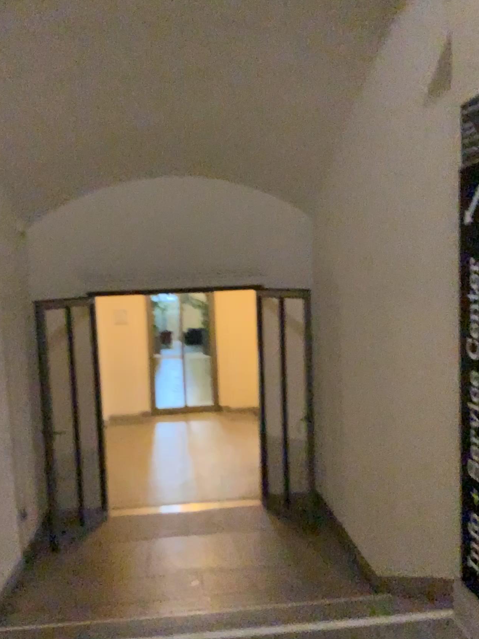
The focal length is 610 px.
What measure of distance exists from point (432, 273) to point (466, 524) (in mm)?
1503

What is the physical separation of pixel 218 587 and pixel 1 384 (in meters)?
2.28

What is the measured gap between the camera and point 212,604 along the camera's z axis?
434cm

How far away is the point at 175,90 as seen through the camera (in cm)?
471

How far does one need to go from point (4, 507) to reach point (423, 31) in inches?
164

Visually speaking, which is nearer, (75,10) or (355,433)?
(75,10)

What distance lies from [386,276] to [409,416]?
3.00 feet

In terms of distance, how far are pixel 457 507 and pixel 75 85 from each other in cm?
376

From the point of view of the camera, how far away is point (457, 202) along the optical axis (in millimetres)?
2170

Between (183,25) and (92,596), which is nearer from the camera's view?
(183,25)

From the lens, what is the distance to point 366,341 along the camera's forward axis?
448cm

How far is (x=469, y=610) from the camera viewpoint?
7.22 feet

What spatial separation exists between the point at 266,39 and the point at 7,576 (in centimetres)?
423

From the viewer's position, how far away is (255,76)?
4514 mm

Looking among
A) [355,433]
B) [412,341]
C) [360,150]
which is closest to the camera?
[412,341]

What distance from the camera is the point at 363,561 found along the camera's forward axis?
468 cm

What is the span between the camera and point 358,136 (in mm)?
4449

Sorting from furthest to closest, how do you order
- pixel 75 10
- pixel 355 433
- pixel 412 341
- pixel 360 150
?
1. pixel 355 433
2. pixel 360 150
3. pixel 75 10
4. pixel 412 341

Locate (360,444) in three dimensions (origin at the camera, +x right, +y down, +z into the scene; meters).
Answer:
(0.94, 0.98, 4.78)

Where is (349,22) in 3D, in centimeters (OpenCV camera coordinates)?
(69, -186, 390)

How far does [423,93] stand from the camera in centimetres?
323

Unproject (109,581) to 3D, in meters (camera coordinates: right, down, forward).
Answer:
(-1.01, 2.04, 4.72)
